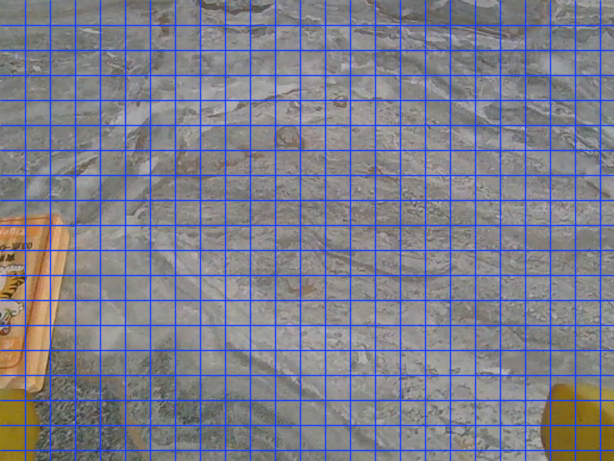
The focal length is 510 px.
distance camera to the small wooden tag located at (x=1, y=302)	160 mm
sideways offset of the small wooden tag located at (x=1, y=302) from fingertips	90 mm to the left
